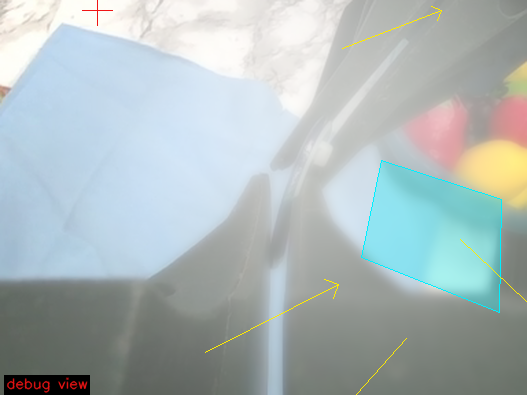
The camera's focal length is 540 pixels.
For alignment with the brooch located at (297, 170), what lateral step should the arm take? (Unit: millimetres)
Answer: 3 to the right
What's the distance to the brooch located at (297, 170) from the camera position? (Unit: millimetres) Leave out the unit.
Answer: 145
